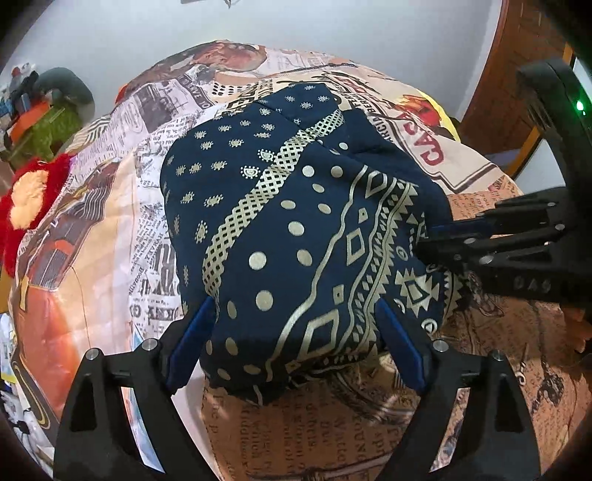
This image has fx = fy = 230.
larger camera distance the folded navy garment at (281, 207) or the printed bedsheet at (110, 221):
The printed bedsheet
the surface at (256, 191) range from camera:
12.7 cm
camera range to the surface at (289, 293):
9.4 cm
